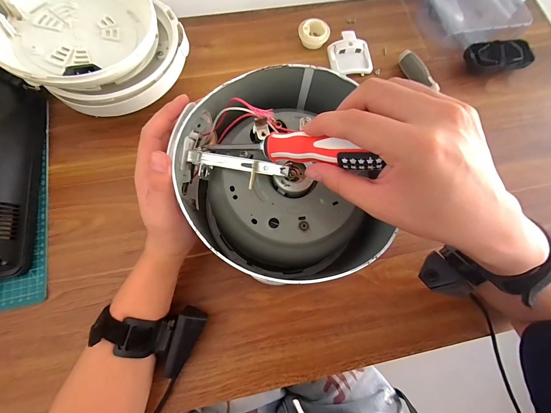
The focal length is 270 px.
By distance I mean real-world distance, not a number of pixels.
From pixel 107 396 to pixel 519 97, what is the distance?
0.736 meters

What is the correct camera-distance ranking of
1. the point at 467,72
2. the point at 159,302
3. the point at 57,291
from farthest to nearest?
the point at 467,72
the point at 57,291
the point at 159,302

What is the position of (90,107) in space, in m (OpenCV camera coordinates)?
(-0.252, -0.135, 0.364)

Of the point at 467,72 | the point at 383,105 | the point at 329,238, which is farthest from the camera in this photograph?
the point at 467,72

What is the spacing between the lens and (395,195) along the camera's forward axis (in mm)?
180

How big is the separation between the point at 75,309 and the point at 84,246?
0.080 metres

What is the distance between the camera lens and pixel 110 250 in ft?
1.172

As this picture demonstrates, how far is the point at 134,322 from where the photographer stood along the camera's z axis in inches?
10.62

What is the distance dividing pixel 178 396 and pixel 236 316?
0.109 m

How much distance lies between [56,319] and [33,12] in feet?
1.371

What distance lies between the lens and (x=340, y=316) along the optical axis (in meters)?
0.345

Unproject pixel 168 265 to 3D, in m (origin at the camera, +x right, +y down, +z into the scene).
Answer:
(-0.110, 0.060, 0.273)

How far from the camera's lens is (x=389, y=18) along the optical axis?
518mm

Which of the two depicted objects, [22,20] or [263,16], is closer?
[22,20]

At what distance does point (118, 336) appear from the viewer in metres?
0.265

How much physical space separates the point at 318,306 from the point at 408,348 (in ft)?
0.408

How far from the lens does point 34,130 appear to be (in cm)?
39.0

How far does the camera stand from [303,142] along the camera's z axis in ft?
0.702

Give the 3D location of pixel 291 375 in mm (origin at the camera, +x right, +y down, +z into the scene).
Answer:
(20, 206, 324)

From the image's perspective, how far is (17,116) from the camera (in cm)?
37.6

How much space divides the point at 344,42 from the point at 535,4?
1.514 feet

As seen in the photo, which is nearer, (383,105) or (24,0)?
(383,105)

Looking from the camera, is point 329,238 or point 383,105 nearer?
point 383,105
